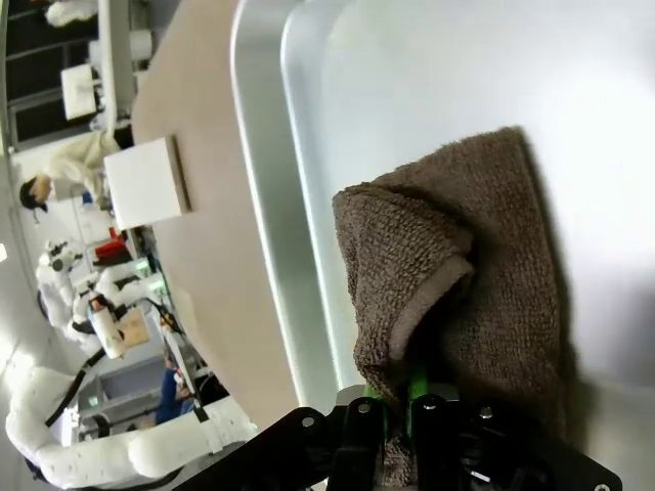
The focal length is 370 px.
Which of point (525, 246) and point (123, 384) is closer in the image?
point (525, 246)

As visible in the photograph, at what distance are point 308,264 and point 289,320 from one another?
3.6cm

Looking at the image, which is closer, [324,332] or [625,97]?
[625,97]

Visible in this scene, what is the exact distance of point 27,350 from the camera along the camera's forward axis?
346.4 cm

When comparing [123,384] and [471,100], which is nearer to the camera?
[471,100]

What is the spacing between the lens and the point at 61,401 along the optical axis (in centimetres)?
76.0

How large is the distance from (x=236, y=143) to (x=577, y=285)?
249 mm

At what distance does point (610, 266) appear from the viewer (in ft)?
0.271

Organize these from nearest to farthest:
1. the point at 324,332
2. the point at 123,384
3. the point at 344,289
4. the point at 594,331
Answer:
1. the point at 594,331
2. the point at 344,289
3. the point at 324,332
4. the point at 123,384

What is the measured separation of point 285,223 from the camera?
0.691ft

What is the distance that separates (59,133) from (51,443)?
5.529m

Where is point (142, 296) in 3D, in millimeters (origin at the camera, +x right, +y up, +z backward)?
(-1089, -241, -2085)

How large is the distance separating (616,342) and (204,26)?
351 millimetres

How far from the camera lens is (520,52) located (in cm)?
8.7

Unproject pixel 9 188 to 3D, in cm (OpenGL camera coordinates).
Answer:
(-464.5, 100.6, -408.8)

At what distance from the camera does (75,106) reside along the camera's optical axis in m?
3.605

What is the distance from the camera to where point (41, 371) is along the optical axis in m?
0.763

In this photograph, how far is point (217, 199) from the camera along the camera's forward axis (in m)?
0.353

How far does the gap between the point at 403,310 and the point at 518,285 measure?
1.44 inches

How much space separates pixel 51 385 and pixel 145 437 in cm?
33.4

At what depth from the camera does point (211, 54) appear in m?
0.276

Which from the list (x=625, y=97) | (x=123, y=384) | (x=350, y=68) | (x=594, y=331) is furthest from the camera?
(x=123, y=384)

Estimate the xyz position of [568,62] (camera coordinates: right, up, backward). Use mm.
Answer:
(67, 53, -76)
